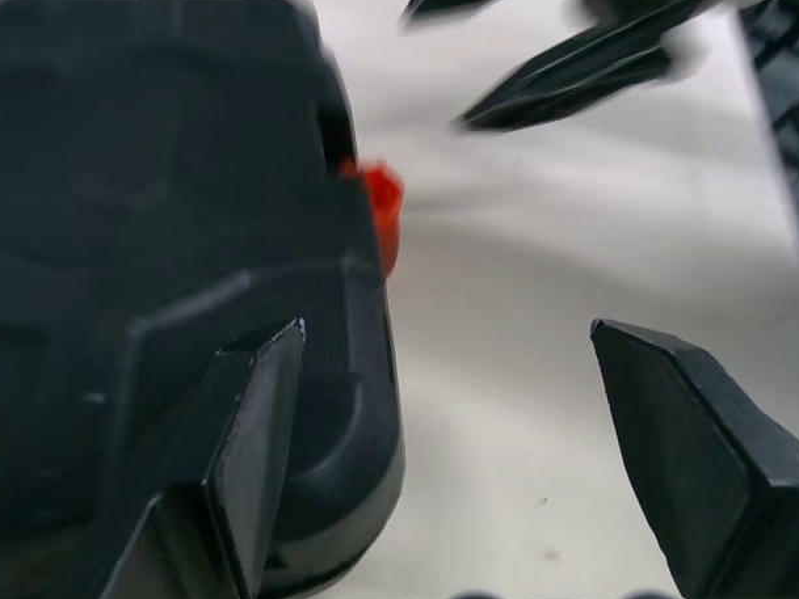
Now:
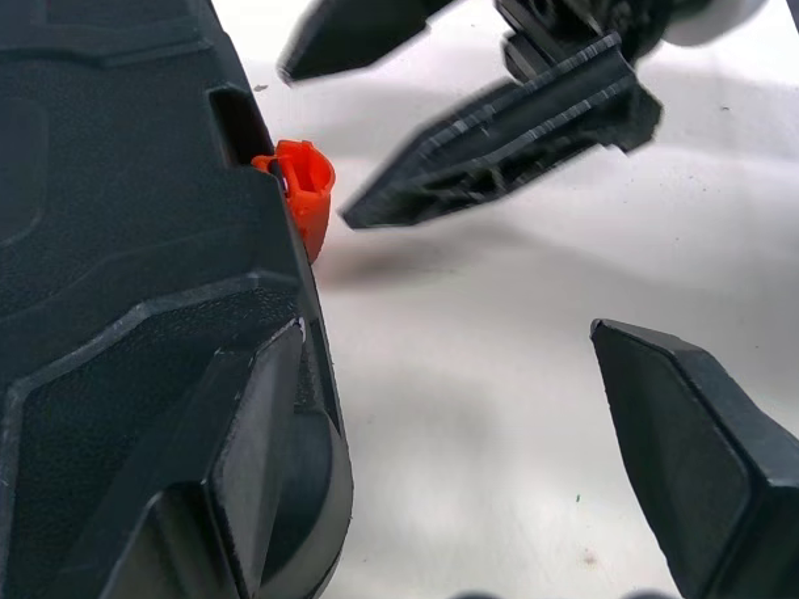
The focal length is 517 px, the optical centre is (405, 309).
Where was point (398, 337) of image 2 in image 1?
hidden
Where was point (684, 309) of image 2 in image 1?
hidden
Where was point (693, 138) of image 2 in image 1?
[644, 230]
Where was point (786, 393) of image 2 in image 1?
hidden
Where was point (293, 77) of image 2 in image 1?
moved
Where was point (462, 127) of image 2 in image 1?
moved
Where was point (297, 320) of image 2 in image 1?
on the gripper
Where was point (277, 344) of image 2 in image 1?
on the gripper
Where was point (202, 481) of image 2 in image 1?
on the gripper
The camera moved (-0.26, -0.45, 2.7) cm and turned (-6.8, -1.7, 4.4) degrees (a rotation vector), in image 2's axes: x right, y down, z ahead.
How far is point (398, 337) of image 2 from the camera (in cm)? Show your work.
Same point in image 1: hidden, so can't triangulate
Depth by eye ≈ 16.8 cm
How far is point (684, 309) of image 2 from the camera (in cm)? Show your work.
Same point in image 1: hidden, so can't triangulate
Depth by eye ≈ 18.0 cm
